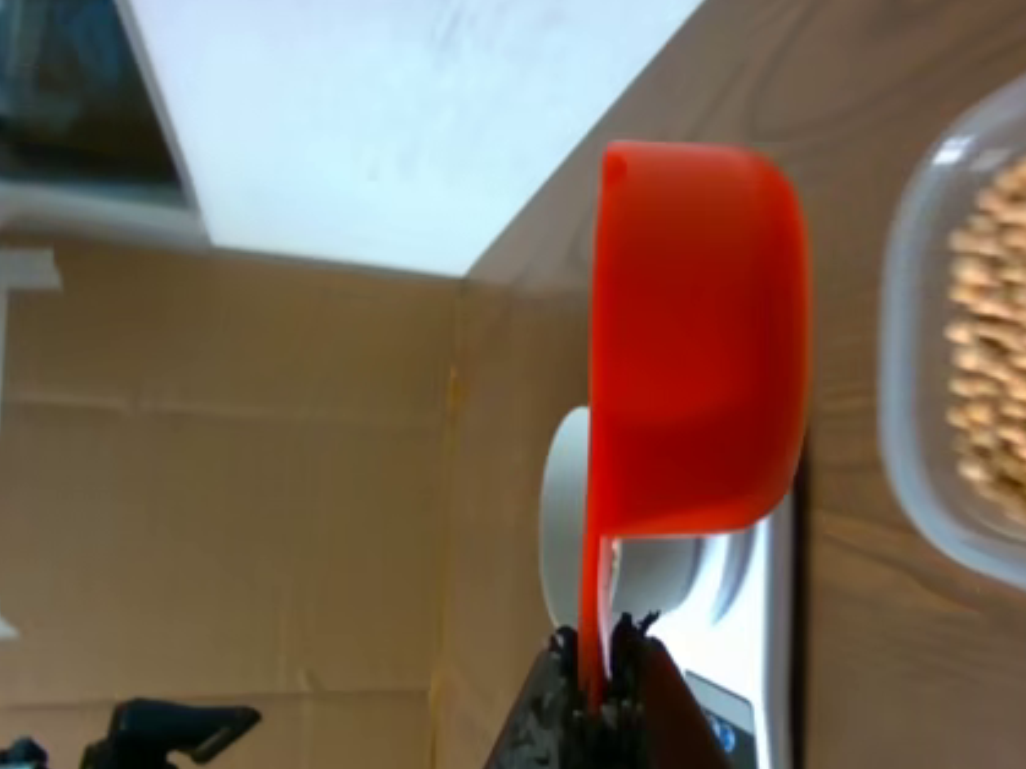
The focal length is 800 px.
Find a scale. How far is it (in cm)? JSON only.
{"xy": [716, 581], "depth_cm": 36.7}
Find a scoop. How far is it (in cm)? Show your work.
Location: (699, 258)
Opposite edges: (592, 423), (802, 432)
Apparent span = sqrt((802 - 592)^2 + (432 - 423)^2) = 210 px
Physical span ≈ 2.7 cm
Depth = focal length * physical span / apparent span = 800 * 2.7 / 210 = 10.3 cm
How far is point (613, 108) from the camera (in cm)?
64.3
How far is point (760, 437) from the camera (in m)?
0.098
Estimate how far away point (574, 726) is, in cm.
7.7
